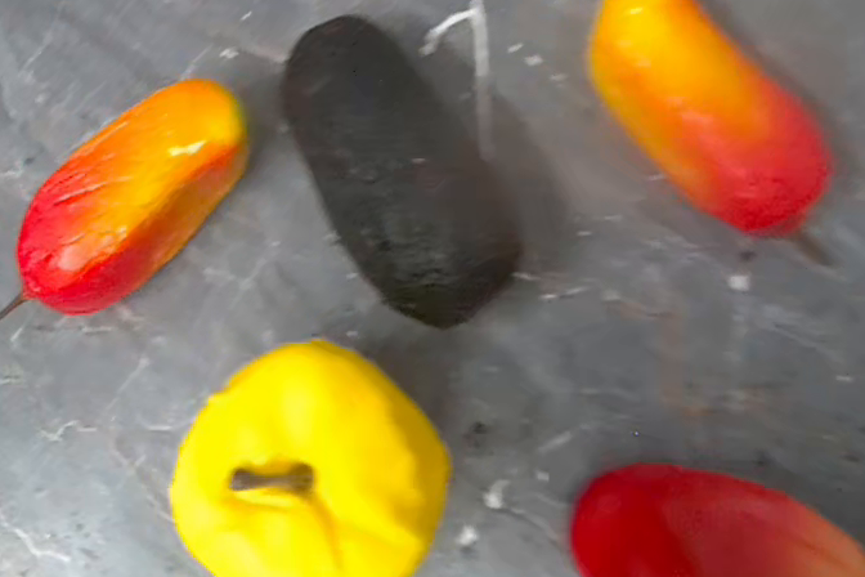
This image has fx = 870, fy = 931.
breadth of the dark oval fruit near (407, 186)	1.7in
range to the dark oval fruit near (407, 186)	9.0in
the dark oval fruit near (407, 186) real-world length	3.5in
